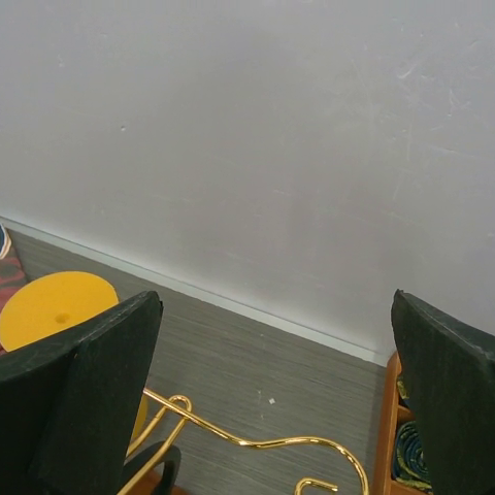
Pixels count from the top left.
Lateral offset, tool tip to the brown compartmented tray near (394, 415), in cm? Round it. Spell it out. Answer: Right fourteen centimetres
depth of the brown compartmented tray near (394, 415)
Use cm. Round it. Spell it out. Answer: Forty-eight centimetres
